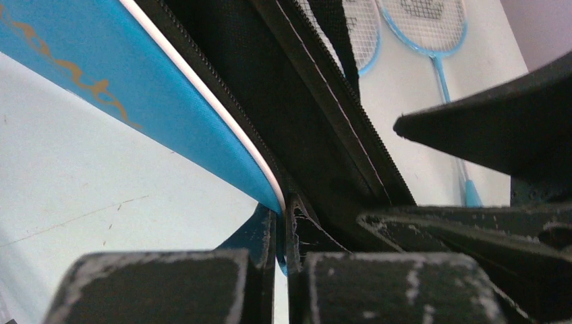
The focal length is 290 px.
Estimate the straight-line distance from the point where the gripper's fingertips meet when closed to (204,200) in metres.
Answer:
0.186

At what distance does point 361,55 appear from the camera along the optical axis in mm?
418

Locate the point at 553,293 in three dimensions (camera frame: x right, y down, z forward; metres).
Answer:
(0.095, 0.047, 0.103)

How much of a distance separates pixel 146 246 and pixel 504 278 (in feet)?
0.935

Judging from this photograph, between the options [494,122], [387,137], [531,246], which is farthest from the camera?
[387,137]

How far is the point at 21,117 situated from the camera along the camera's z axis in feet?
0.880

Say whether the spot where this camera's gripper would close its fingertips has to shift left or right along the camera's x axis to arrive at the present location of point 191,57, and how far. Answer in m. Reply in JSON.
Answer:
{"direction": "left", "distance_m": 0.026}

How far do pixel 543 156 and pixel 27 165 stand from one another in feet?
1.294

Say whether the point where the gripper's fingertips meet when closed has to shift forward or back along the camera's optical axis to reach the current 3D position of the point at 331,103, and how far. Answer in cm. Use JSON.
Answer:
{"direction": "back", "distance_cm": 4.4}

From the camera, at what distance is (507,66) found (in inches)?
21.55

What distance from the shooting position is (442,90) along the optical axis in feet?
1.545

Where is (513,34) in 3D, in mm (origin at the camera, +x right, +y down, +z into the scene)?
(451, -256, 574)

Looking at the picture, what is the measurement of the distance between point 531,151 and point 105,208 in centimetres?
34.0

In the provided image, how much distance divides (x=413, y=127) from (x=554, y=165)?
72 mm

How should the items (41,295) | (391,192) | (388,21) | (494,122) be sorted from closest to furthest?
1. (391,192)
2. (494,122)
3. (41,295)
4. (388,21)

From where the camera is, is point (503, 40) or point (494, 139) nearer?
point (494, 139)

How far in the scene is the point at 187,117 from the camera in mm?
98

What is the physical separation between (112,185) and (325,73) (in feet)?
0.877

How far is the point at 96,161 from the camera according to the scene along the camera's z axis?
283mm

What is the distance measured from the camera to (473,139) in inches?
6.82

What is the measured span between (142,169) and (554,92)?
0.322 metres

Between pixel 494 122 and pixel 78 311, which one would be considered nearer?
pixel 78 311

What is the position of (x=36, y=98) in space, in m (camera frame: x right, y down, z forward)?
(-0.242, -0.062, 0.275)

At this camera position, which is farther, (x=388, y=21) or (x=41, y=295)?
(x=388, y=21)

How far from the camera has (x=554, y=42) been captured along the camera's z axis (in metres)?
0.574

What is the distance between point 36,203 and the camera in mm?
260

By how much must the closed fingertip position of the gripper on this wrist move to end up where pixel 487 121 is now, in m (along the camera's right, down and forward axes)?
(0.115, -0.041, 0.012)
